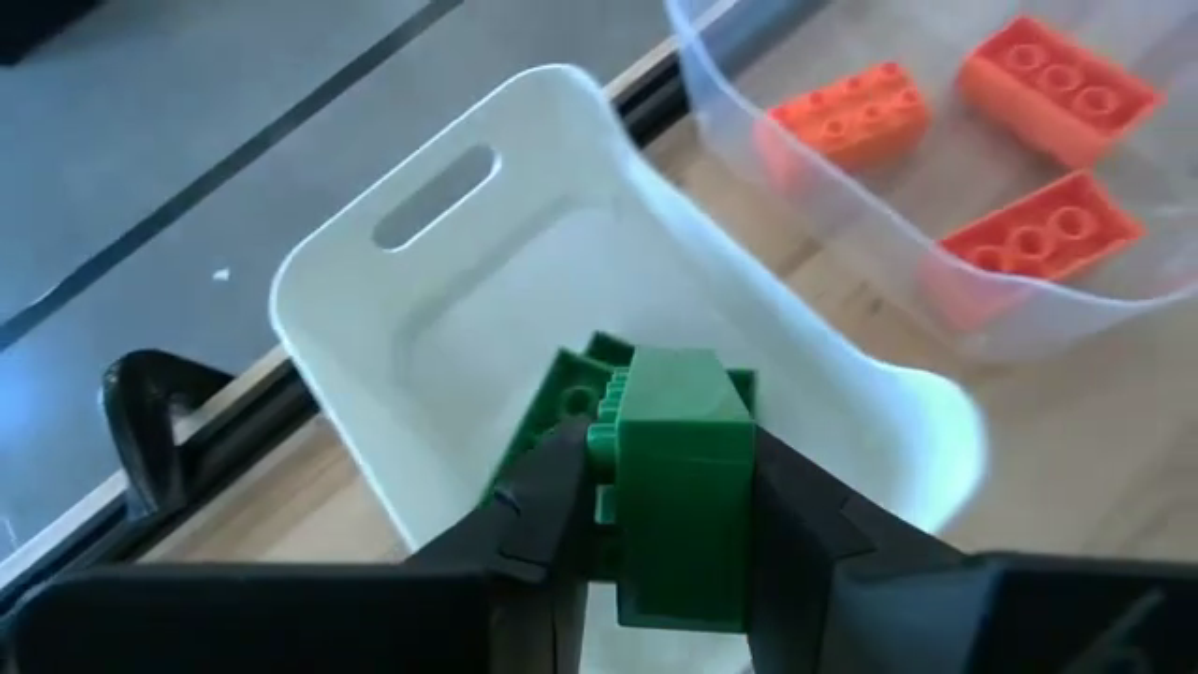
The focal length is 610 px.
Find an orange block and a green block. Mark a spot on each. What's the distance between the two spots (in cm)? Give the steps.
Orange block: pixel (1071, 102), depth ≈ 23.9 cm
Green block: pixel (671, 437), depth ≈ 7.9 cm
Gap in the image plane ≈ 20.9 cm
Depth gap = 23.9 − 7.9 = 16.0 cm
Straight-line distance = √(gap in the image plane² + depth gap²) = √(20.9² + 16.0²) = 26.3 cm
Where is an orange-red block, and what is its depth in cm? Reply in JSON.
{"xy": [863, 115], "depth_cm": 25.0}
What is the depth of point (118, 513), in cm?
27.6
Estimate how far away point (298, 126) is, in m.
1.373
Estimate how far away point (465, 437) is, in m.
0.259
